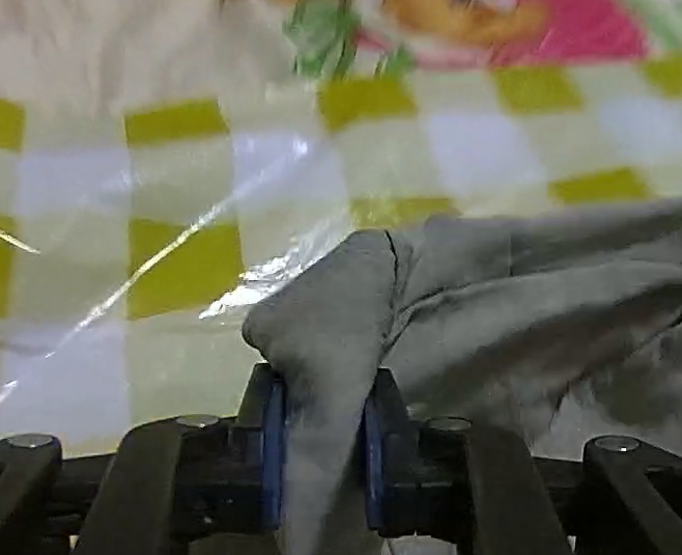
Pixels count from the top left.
- Quick one: how much further out is the spot at x=535, y=72 than the spot at x=141, y=456?
- around 38.2 cm
- From the camera's viewpoint, is the spot at x=239, y=468 closer in than the spot at x=60, y=156? True or false?
- true
- From the camera's viewpoint, is the spot at x=459, y=147 closer in than the spot at x=26, y=238? True or false?
- false
- Checking: how far is the spot at x=229, y=157 from my camera right now?
- around 39.5 cm
- What is the distance between the spot at x=239, y=468 and the spot at x=141, y=456, measured point to point?
- around 1.7 cm
- Please determine how far apart the spot at x=26, y=238 and the spot at x=229, y=157 are.
- around 11.9 cm
